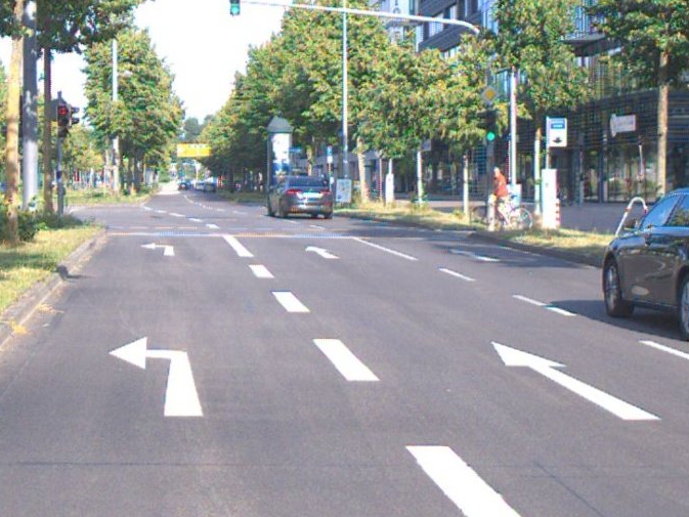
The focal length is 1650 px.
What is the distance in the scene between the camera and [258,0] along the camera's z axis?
43819mm

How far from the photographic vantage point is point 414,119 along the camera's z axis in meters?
58.7

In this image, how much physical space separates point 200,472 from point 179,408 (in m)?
2.40

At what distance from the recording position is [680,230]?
16668 millimetres

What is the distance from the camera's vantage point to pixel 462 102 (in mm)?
49567

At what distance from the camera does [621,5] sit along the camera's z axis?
32.0 meters

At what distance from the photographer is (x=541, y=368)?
528 inches

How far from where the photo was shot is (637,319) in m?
18.3

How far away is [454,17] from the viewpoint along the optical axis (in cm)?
4425

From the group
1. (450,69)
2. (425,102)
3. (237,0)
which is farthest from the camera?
(425,102)

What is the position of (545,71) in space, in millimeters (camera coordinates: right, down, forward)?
(4735, -4233, 39563)

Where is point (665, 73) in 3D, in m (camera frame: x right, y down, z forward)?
(6.14, -3.39, 32.21)

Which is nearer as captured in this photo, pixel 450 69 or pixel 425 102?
pixel 450 69

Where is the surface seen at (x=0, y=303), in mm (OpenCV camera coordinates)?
(-3339, 425, 15882)

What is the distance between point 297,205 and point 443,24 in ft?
43.8

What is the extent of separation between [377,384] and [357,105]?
207 feet

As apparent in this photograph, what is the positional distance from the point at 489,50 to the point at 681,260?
81.6 feet

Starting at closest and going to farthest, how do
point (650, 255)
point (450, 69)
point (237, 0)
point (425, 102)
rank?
point (650, 255) → point (237, 0) → point (450, 69) → point (425, 102)

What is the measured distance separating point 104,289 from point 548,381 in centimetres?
984

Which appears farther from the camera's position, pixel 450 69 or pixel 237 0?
pixel 450 69

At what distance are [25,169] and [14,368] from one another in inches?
852

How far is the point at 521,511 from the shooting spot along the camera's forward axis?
25.4 feet

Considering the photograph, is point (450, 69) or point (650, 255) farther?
point (450, 69)
